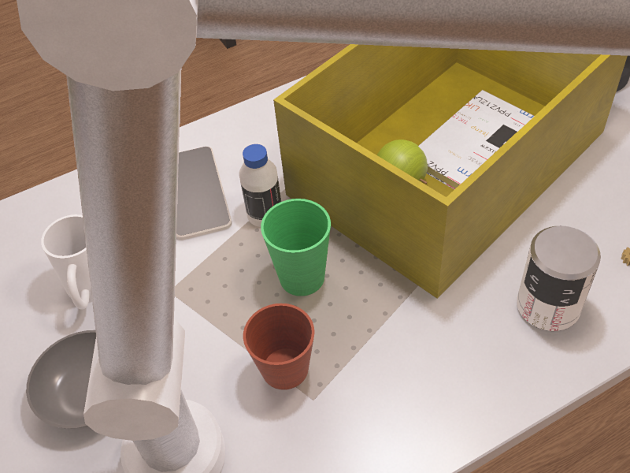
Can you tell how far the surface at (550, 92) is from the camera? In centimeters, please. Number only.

110.4

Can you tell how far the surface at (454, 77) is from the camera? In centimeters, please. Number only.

118.0

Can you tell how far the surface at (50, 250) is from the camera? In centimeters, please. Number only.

92.7

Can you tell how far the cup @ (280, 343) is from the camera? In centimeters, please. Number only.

88.6

